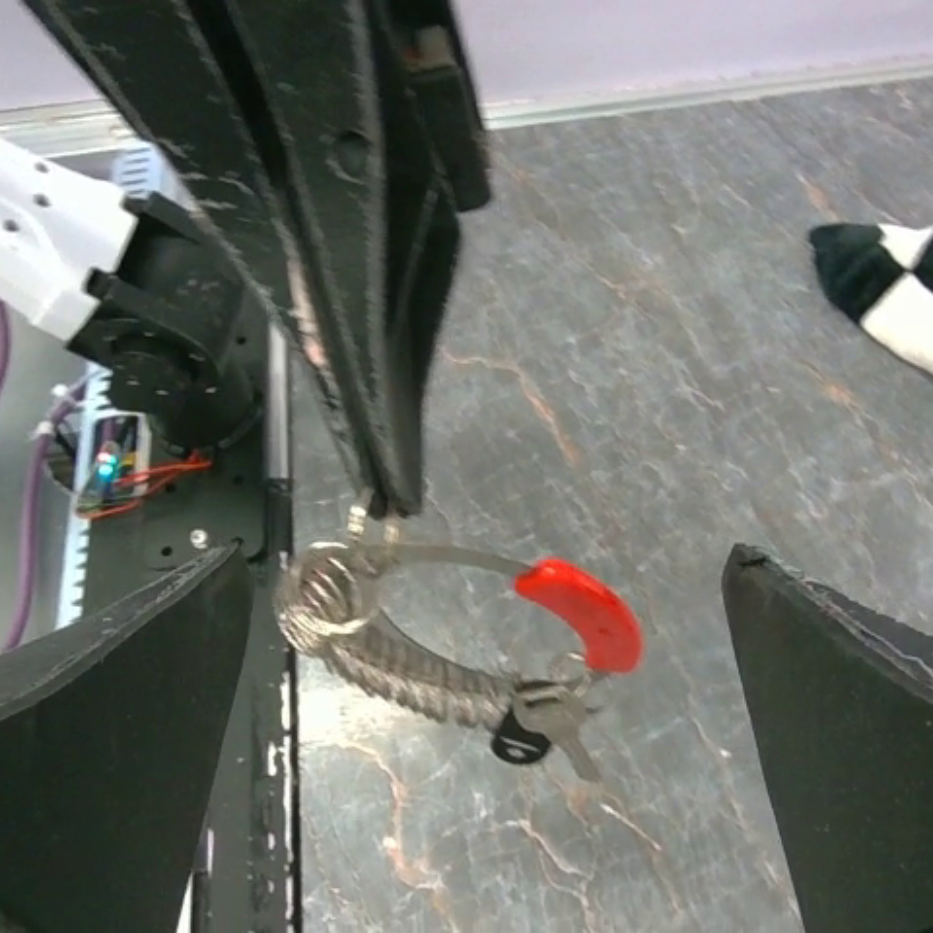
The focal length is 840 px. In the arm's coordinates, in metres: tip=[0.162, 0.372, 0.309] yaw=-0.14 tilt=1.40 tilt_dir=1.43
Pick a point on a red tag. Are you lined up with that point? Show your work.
Red tag: pixel (552, 584)
Spot straight below the gripper: (506, 801)
Gap right in the picture ≈ 0.015 m
Gap up in the picture ≈ 0.018 m
Picture right, in the arm's axes = (cos(yaw), sin(yaw)) = (cos(-0.14), sin(-0.14)) = (0.990, -0.140)
Picture up, in the arm's axes = (-sin(yaw), cos(yaw)) = (0.140, 0.990)
Move = gap right × picture right + gap up × picture up = 0.015 × (0.990, -0.140) + 0.018 × (0.140, 0.990) = (0.017, 0.016) m
Target = tip + move = (0.162, 0.372) + (0.017, 0.016) = (0.179, 0.388) m
Distance to move = √(0.017² + 0.016²) = 0.023 m
Lined up (within 0.02 m)? 0.023 ≥ 0.02, so no
